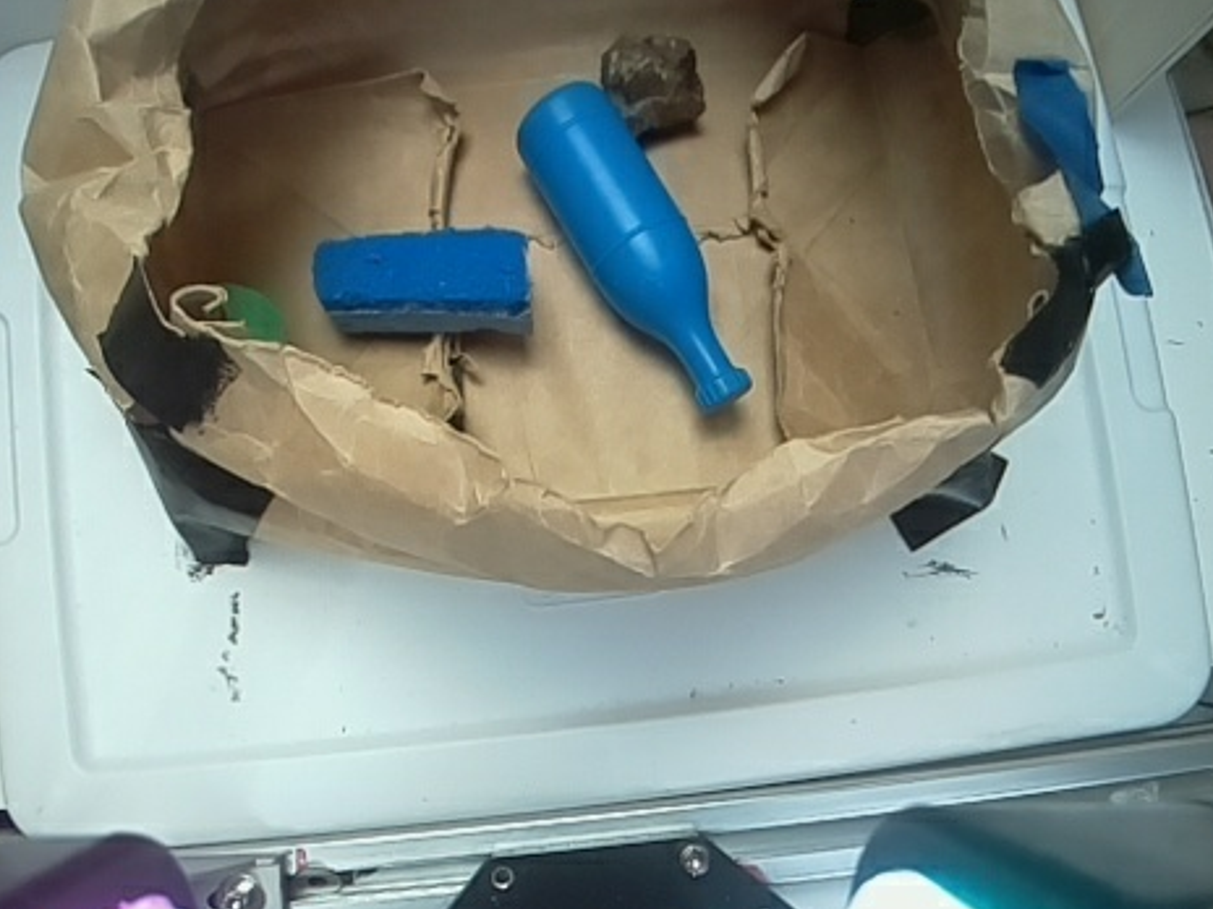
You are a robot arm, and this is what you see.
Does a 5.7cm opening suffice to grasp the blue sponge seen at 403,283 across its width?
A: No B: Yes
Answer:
B
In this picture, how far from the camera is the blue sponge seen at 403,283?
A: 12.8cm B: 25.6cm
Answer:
B
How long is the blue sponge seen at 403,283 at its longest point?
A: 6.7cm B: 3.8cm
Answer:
A
